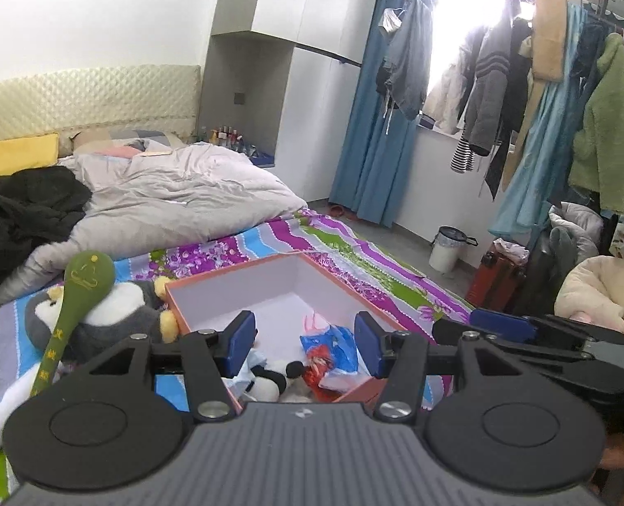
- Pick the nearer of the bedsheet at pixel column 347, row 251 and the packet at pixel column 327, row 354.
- Going with the packet.
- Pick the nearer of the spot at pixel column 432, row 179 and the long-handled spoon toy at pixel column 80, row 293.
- Going with the long-handled spoon toy at pixel column 80, row 293.
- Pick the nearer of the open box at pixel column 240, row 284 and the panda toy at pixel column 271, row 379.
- Going with the panda toy.
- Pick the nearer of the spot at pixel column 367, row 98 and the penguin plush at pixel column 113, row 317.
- Going with the penguin plush at pixel column 113, row 317.
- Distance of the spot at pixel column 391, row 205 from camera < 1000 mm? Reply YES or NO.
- NO
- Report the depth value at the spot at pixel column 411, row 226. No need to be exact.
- It's roughly 253 cm from the lens.
